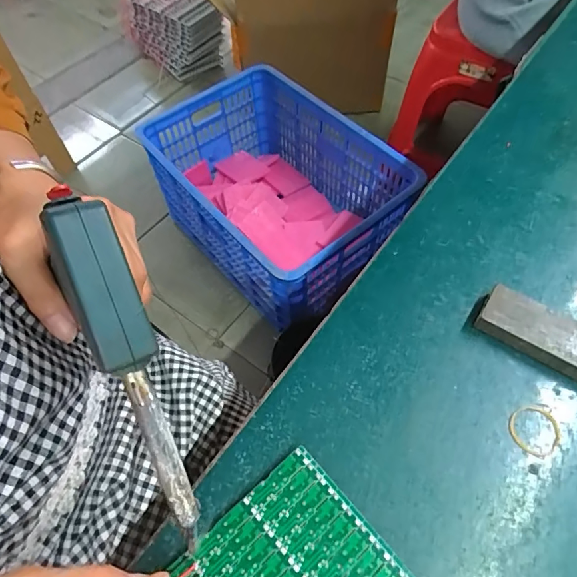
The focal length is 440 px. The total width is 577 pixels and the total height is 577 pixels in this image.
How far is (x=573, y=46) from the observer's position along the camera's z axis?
48.1 centimetres

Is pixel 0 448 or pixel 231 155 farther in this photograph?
pixel 231 155

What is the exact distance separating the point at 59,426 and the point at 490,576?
268mm

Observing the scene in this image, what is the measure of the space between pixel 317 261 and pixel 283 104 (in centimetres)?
51.7

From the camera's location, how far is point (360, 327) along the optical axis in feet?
1.065

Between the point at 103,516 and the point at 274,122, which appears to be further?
the point at 274,122

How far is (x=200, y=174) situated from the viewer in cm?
118.0

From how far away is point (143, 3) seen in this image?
4.707 feet

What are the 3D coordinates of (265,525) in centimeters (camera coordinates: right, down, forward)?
(-1.3, 13.3, 24.7)

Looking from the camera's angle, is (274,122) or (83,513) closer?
(83,513)

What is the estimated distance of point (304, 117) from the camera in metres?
1.104

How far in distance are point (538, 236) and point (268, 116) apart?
974 mm

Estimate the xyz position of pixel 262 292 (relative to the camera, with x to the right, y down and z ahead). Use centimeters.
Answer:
(-5.6, 0.8, 96.6)

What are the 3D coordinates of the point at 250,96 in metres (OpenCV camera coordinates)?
(-0.101, -0.506, 1.163)

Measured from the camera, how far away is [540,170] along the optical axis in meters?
0.394

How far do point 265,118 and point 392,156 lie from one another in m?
0.421

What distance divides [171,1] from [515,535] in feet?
5.452

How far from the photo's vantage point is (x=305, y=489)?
0.842 feet

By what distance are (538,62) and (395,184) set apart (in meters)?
0.541

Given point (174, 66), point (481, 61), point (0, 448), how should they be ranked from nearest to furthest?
point (0, 448)
point (481, 61)
point (174, 66)

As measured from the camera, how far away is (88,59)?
1678 millimetres

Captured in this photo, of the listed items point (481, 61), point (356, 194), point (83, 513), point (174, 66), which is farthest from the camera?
point (174, 66)

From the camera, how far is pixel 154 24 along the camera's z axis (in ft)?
4.698
